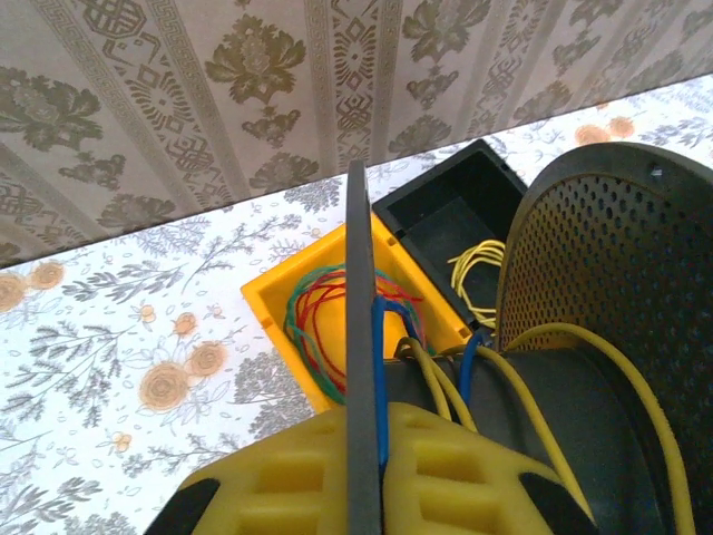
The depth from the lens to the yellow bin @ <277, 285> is 0.333 m.
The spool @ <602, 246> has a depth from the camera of 0.117 m.
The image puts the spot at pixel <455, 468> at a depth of 0.072 m.
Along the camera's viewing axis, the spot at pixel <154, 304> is 0.397 m out.
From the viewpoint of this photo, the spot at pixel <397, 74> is 0.351 m away.
